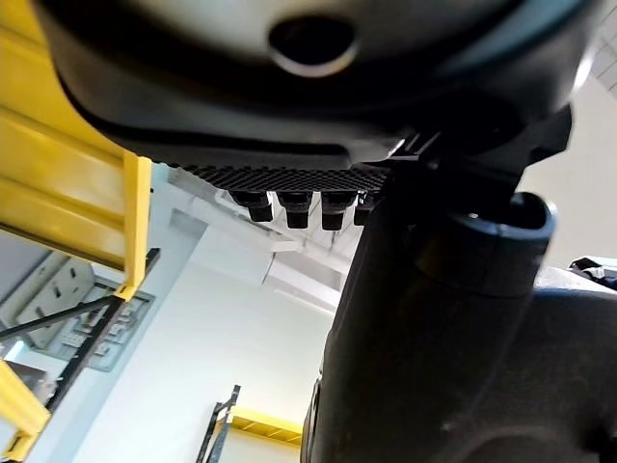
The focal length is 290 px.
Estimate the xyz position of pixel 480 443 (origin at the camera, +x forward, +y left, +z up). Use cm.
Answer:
(6.9, -3.8, -4.7)

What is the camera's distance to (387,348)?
2.44 inches

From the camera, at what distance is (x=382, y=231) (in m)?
0.063

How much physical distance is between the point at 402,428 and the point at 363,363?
1.8cm

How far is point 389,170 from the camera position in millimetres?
73

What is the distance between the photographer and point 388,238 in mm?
61

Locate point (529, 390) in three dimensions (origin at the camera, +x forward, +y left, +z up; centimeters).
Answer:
(6.5, -4.6, -3.3)

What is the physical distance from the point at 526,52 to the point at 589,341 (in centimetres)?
5.9

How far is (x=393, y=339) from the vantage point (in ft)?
0.200

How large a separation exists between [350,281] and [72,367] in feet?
3.171

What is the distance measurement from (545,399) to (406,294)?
0.140 feet

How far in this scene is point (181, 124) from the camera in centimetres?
5.6

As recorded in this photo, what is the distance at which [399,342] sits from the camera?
0.061 metres

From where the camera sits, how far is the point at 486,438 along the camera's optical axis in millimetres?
69

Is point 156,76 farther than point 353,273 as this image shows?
No

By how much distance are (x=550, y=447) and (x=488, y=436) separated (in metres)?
0.016

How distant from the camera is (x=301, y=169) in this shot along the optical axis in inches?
2.67

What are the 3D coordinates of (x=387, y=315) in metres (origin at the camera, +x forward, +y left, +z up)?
(0.060, -0.013, -0.015)
